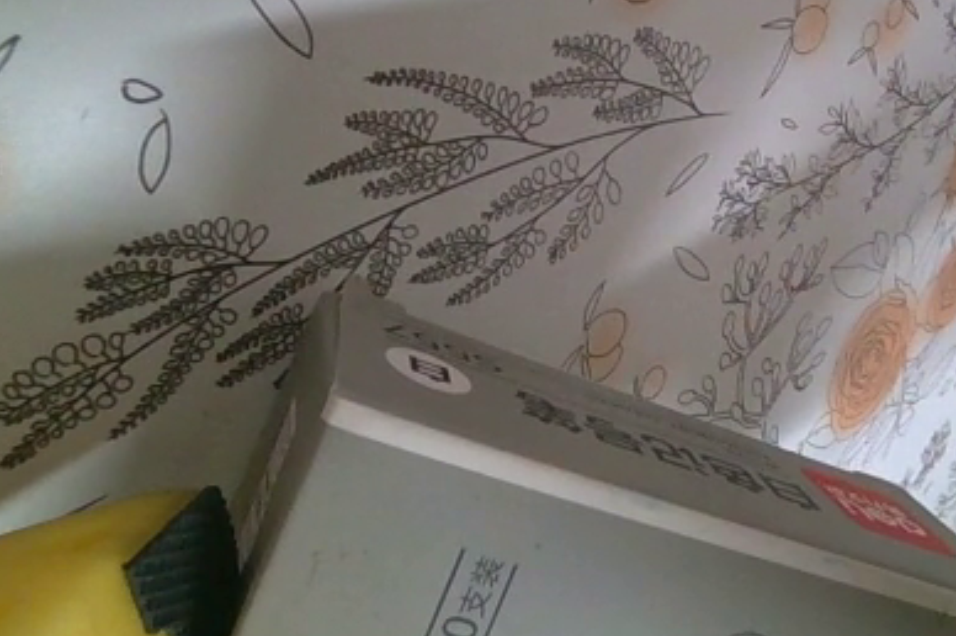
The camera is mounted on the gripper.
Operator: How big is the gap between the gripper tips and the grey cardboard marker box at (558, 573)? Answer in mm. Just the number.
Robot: 8
